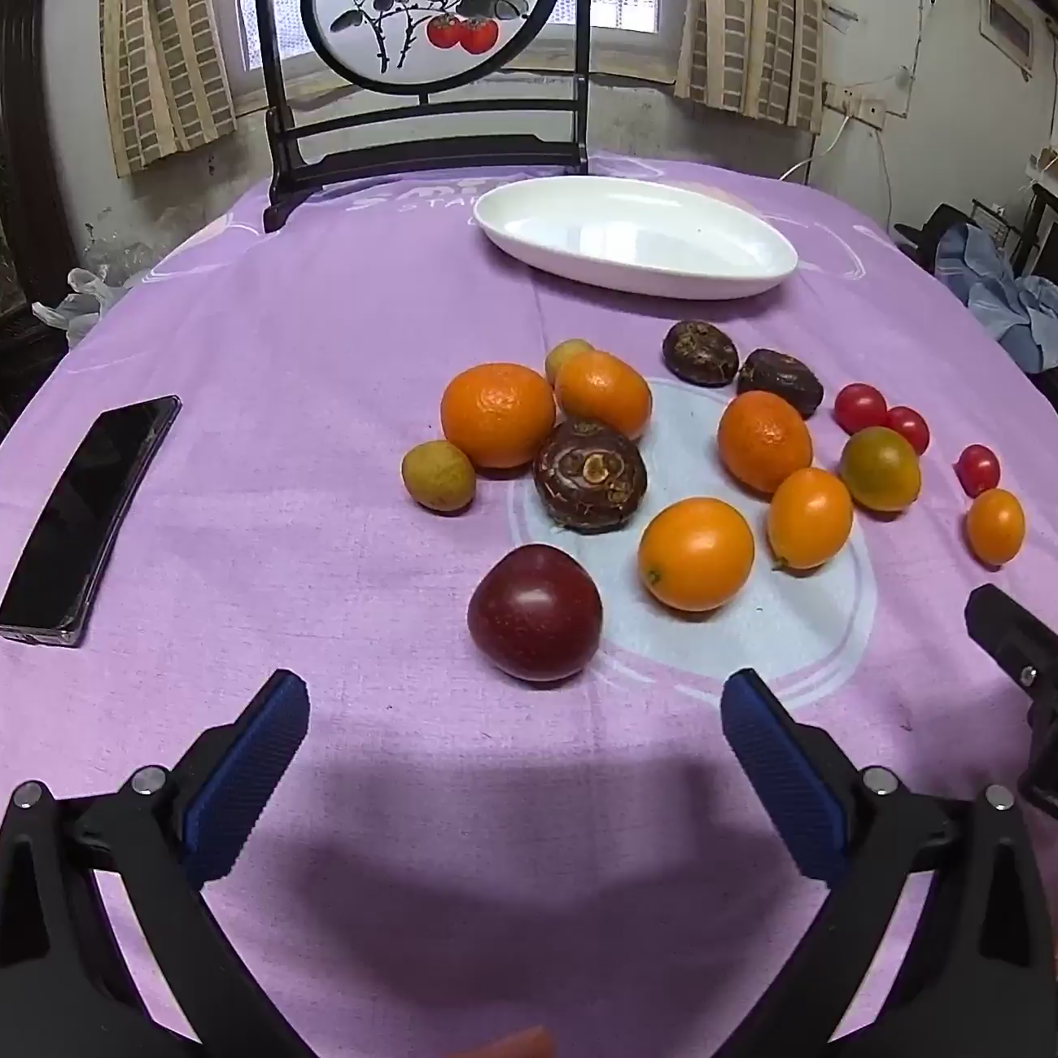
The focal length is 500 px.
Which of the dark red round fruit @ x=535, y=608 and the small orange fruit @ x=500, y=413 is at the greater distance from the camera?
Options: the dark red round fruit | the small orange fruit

the small orange fruit

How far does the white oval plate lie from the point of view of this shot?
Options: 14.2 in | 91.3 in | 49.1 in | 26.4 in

14.2 in

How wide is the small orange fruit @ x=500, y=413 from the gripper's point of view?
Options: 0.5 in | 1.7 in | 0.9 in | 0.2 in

1.7 in

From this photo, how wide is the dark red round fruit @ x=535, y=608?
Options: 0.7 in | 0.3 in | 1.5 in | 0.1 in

1.5 in

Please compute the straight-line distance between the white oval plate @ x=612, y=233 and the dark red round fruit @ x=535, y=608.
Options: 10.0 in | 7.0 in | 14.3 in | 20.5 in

14.3 in

